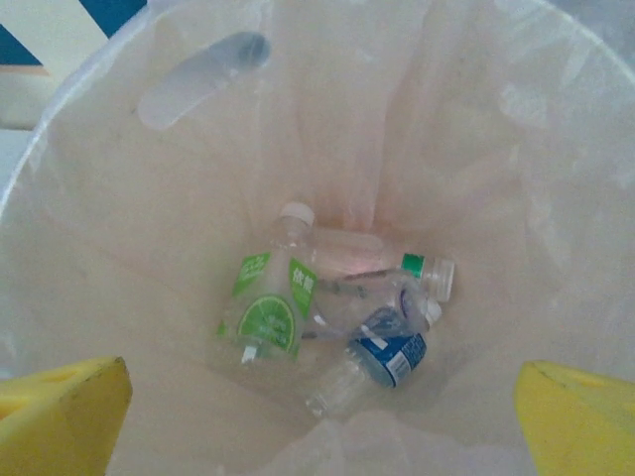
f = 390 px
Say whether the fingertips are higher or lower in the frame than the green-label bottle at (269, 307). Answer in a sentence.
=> In the frame, the fingertips appear lower than the green-label bottle at (269, 307).
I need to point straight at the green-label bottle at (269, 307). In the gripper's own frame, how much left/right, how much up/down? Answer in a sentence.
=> Move the gripper 3.8 centimeters to the left and 10.8 centimeters down.
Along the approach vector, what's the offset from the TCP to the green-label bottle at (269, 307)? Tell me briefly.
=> 17.1 centimeters in the pointing direction.
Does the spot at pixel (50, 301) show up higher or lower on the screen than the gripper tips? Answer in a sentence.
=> In the 2D image, the spot at pixel (50, 301) appears higher than the gripper tips.
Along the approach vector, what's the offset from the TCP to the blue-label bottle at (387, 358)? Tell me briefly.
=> 18.4 centimeters in the pointing direction.
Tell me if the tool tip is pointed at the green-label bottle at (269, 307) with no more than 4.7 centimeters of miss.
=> no
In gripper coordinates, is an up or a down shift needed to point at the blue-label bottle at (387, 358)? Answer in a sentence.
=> For pointing at the blue-label bottle at (387, 358), the required vertical shift in the gripper frame is down.
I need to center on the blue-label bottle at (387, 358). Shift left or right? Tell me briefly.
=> Looks like right.
